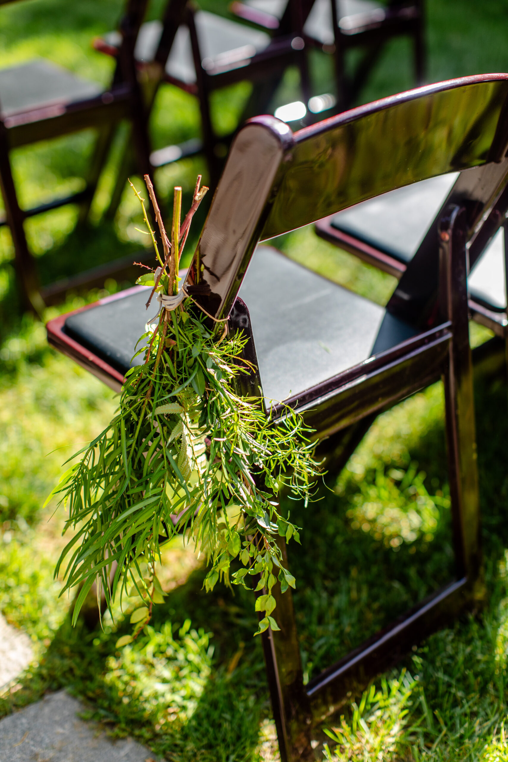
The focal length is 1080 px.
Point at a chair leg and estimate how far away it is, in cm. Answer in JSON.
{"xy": [461, 404], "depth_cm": 117.1}
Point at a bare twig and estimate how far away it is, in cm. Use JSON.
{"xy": [163, 232], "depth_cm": 88.9}
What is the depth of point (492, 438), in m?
1.55
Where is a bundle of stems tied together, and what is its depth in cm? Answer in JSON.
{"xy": [185, 461], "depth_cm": 92.8}
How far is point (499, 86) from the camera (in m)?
0.94
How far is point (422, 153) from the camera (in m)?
0.93
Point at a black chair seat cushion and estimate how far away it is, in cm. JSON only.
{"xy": [278, 319], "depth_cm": 120.2}
